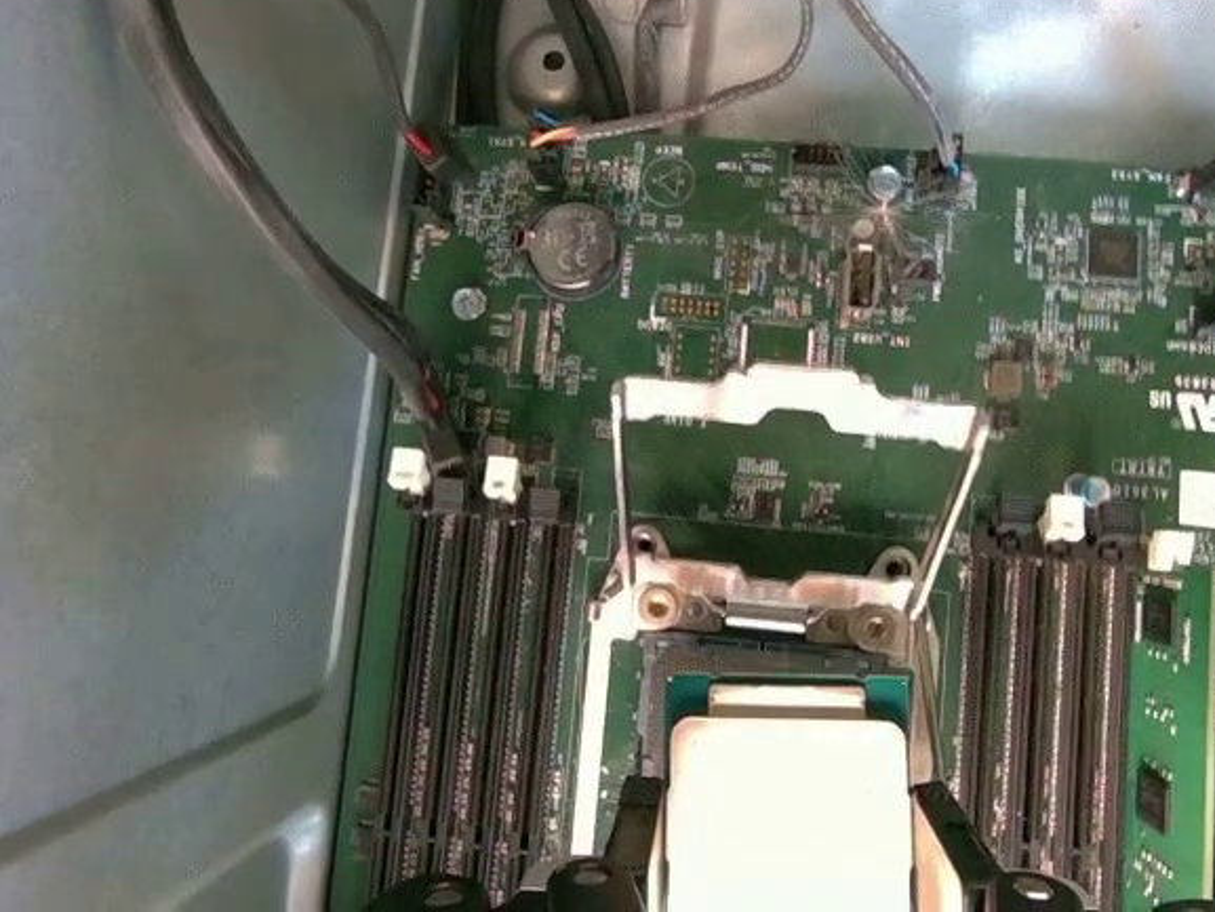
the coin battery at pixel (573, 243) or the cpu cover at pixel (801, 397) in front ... The cpu cover
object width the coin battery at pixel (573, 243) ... 0.8 in
